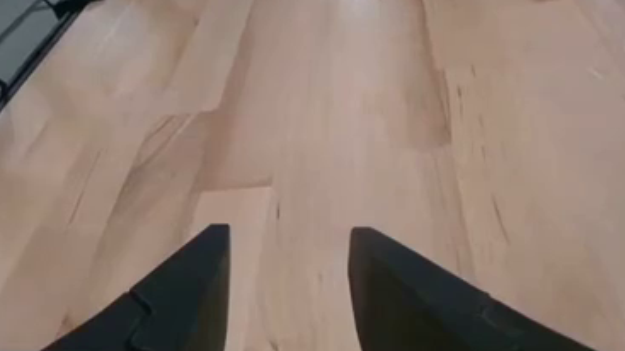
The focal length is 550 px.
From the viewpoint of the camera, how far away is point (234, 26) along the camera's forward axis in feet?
1.491

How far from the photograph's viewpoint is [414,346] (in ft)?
0.259

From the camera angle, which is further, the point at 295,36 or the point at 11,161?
the point at 295,36

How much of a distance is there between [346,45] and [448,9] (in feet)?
0.256

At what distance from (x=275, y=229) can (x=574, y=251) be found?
0.425 feet

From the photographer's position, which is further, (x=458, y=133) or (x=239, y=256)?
(x=458, y=133)

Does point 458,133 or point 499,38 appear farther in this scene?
point 499,38

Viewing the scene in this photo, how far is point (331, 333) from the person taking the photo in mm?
226

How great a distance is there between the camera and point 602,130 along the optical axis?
0.938 ft

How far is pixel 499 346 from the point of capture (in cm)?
6.5

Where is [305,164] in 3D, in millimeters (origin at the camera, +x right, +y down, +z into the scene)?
(-5, -6, 306)

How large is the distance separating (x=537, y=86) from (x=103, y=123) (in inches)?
11.03

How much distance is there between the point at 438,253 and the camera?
248mm

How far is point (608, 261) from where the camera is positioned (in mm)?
231

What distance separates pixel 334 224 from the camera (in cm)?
27.0

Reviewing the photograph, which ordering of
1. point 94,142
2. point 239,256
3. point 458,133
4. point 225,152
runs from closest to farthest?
point 239,256
point 458,133
point 225,152
point 94,142

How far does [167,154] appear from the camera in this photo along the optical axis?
0.337m

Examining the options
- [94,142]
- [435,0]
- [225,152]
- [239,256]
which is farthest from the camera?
[435,0]

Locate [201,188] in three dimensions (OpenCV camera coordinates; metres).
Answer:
(-0.063, 0.007, 0.307)

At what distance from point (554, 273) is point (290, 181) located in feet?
0.432

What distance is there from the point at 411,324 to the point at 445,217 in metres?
0.188

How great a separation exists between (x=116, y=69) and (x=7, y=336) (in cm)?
25.3

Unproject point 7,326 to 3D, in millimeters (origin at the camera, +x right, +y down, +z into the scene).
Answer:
(-148, 74, 256)
